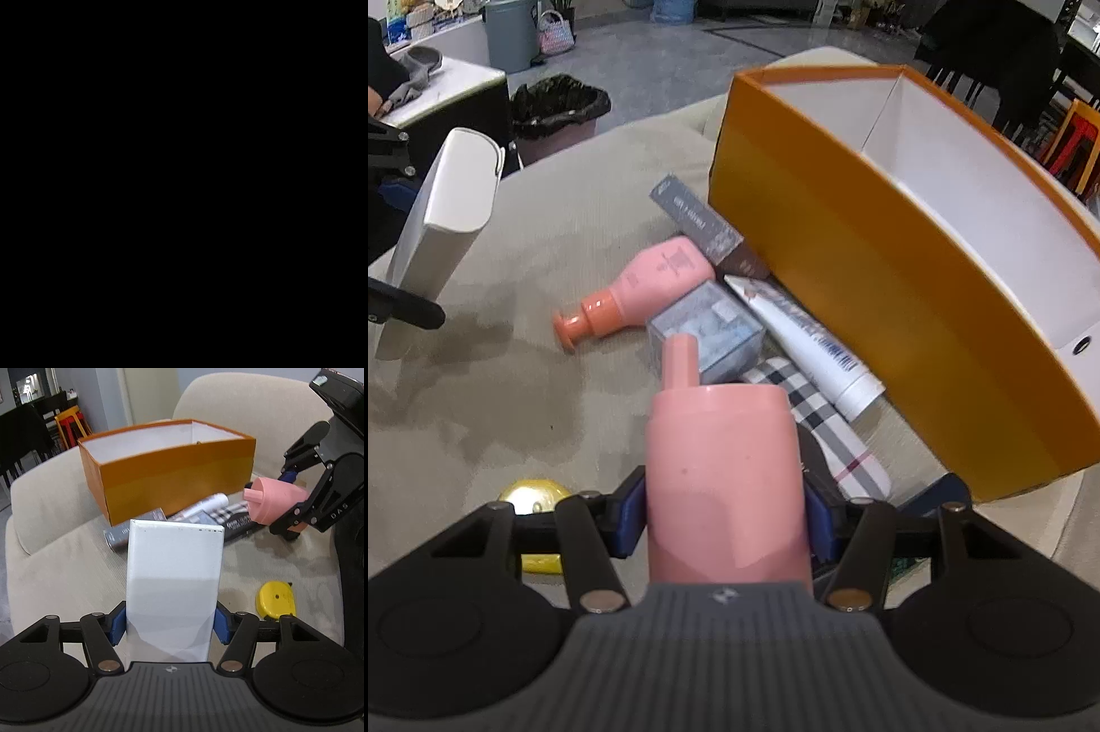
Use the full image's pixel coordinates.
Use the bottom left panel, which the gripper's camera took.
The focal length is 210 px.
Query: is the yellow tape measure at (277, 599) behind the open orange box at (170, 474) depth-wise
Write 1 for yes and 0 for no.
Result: 0
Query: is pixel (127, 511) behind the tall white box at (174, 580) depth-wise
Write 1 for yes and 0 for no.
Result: 1
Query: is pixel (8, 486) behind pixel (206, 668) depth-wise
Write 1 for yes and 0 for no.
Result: 1
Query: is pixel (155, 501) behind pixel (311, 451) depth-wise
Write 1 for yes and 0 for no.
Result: 1
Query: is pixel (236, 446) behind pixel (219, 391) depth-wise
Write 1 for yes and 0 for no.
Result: 0
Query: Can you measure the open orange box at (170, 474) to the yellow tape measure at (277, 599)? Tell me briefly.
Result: Straight line: 23.0 cm.
